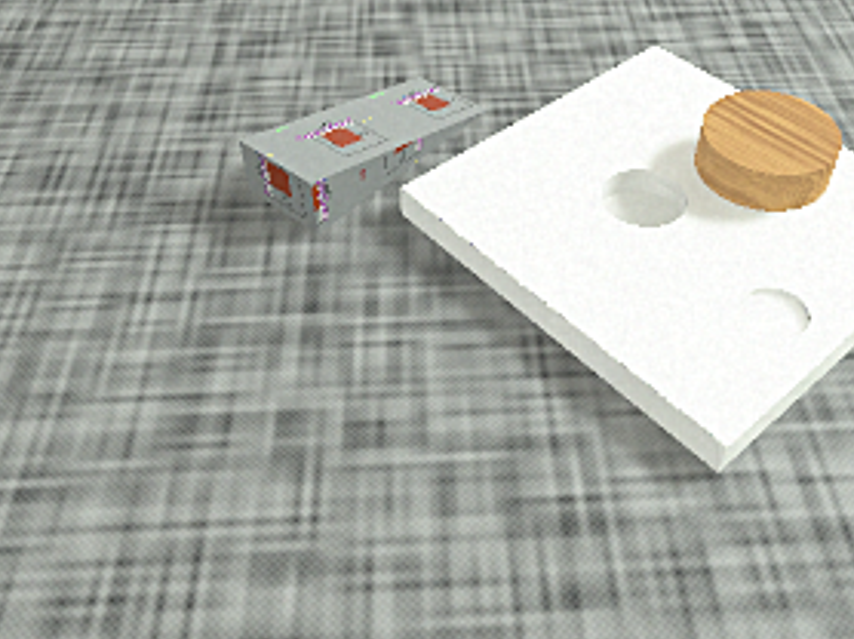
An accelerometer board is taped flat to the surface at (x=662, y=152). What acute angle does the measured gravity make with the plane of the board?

about 90 deg

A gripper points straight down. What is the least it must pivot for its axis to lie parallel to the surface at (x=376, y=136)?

about 75 deg

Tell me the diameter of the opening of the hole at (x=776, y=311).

about 2.3 cm

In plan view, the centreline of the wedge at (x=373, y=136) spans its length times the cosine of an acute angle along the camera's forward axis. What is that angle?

about 44 deg

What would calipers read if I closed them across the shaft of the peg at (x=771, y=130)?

about 5.3 cm

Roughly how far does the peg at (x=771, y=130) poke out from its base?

about 1.8 cm

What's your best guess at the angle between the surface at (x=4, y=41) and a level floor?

about 0 deg

